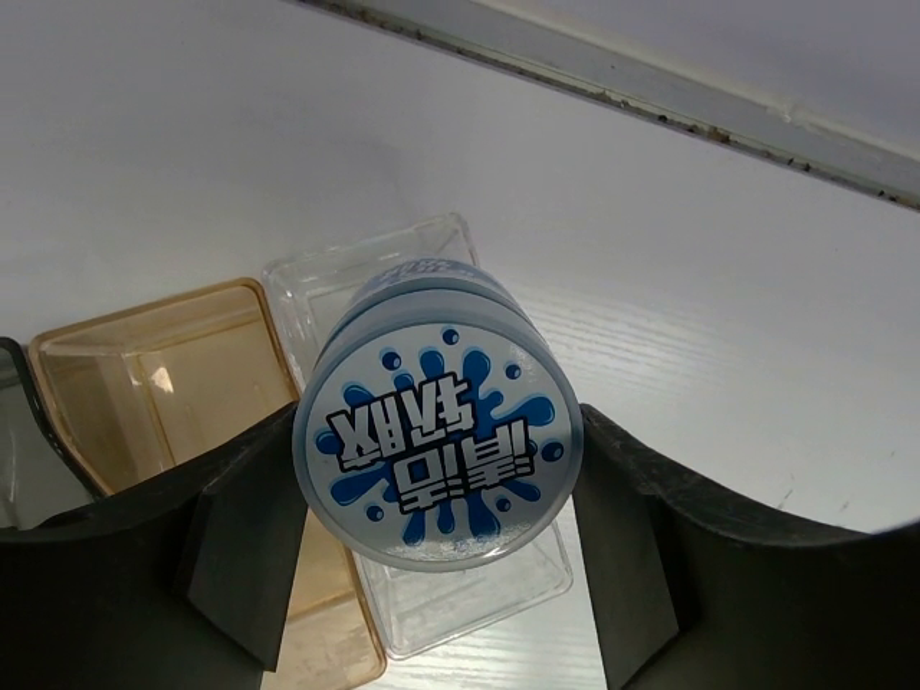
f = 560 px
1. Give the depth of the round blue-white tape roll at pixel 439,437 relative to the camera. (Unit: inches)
4.8
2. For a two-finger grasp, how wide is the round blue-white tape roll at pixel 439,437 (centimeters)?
6.2
